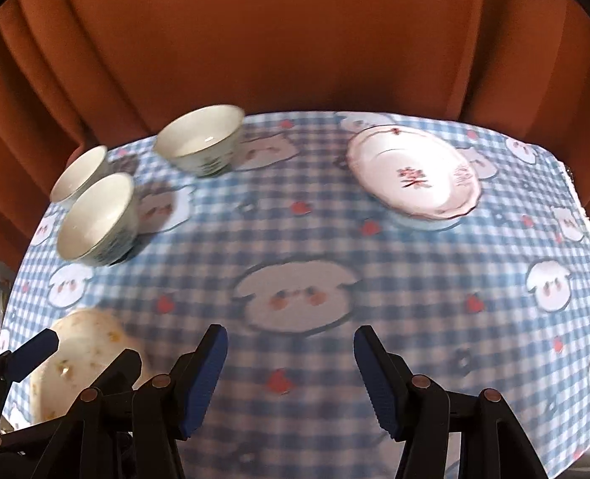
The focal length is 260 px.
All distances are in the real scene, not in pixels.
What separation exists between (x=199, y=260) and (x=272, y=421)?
0.180 meters

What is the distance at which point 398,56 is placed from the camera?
0.304 meters

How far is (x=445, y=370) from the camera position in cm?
18.4

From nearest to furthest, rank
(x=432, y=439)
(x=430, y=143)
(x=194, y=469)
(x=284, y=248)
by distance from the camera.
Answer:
(x=432, y=439) < (x=194, y=469) < (x=284, y=248) < (x=430, y=143)

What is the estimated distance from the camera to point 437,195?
0.954ft

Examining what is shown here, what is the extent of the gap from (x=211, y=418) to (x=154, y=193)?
31.0 centimetres

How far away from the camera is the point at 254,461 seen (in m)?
0.153

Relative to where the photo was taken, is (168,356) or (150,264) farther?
(150,264)

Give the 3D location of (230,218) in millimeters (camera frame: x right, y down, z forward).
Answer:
(-76, -25, 297)

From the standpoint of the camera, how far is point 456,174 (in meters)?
0.294

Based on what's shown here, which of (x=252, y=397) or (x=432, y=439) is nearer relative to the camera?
(x=432, y=439)

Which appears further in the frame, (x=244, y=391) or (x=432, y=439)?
(x=244, y=391)

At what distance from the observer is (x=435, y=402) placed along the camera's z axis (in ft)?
0.188

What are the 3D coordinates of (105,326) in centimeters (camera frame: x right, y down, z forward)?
(-17.6, 7.6, 18.3)

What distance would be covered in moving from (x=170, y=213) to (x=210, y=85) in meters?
0.236

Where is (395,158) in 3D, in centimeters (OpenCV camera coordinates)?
(13.8, -11.5, 32.8)

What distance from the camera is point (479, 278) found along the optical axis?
0.755 ft

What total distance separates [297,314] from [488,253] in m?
0.236

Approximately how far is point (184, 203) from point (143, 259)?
0.302 feet

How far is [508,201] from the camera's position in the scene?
0.292 meters

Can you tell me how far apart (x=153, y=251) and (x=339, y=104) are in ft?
1.217

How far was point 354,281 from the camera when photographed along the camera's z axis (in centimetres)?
24.1

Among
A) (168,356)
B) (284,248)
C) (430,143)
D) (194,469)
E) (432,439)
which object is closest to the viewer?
(432,439)
